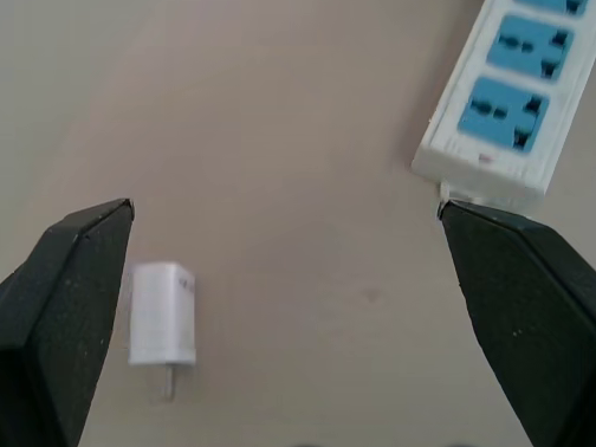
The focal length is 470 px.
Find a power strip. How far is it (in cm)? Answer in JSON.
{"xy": [494, 137], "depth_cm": 21.8}
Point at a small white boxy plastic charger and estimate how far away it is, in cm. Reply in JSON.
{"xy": [163, 285], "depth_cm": 22.2}
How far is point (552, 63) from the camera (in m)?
0.224
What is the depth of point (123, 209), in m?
0.097
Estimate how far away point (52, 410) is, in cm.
6.3
